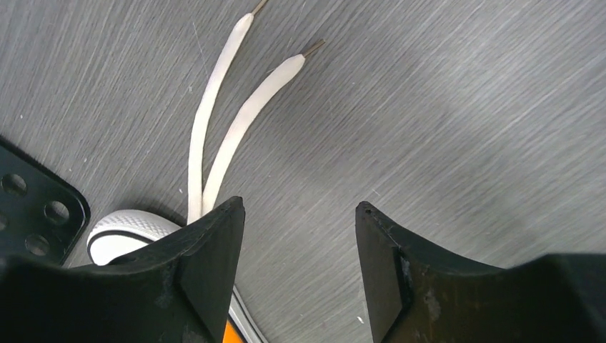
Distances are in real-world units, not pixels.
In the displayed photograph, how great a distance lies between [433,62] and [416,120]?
37 millimetres

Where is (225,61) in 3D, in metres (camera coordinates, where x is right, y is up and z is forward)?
(-0.055, 0.076, 0.212)

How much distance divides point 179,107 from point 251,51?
72 millimetres

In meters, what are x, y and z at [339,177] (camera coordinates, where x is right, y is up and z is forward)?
(0.026, -0.004, 0.232)

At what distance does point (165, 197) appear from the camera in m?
0.267

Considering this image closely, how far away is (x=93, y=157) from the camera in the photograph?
266 millimetres

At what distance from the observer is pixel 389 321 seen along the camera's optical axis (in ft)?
0.289

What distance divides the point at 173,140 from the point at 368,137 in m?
0.152

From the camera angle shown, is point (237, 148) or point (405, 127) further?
point (237, 148)

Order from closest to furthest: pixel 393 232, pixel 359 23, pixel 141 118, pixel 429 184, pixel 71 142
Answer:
pixel 393 232 → pixel 359 23 → pixel 429 184 → pixel 141 118 → pixel 71 142

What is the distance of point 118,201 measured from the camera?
0.278 meters

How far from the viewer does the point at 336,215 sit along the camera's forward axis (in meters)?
0.243

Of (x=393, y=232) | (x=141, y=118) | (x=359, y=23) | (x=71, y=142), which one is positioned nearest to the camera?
(x=393, y=232)

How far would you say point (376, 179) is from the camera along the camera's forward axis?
0.743 feet

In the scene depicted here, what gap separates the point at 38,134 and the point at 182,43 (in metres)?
0.165

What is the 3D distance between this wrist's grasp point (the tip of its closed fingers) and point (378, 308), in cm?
6.2

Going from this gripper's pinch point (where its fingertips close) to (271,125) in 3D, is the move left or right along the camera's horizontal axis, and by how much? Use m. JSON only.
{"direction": "left", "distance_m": 0.021}

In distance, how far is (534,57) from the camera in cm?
18.2

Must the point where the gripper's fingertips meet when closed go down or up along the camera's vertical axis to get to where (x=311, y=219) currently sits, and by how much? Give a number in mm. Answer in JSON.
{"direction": "down", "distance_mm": 20}

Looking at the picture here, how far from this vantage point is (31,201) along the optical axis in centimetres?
28.2

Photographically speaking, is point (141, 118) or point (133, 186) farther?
point (133, 186)

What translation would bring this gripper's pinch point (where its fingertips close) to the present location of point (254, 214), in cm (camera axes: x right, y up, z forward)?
(-3.9, -1.7, 10.7)

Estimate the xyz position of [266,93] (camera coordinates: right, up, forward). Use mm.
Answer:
(-27, 56, 217)

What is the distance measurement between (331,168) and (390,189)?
4.6 cm

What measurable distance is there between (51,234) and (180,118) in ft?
0.605

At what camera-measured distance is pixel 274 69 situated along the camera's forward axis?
213 millimetres

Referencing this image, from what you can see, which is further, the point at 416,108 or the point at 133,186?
the point at 133,186
